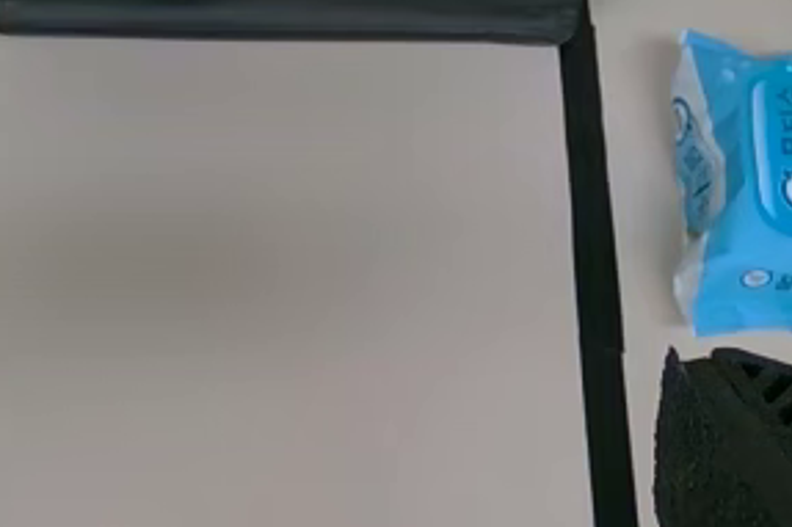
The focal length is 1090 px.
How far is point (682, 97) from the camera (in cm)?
49.5
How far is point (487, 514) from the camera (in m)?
0.44
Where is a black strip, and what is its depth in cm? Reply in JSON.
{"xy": [597, 384], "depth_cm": 46.7}
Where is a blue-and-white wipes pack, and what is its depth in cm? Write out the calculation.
Pixel: (787, 252)
Edge pixels: (786, 56), (786, 329)
Size in the image = 329 − 56 = 273 px
True size ≈ 12.1 cm
Distance = focal length × true size / size in the image = 1090 × 12.1 / 273 = 48.3 cm
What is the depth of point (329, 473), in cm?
44.9
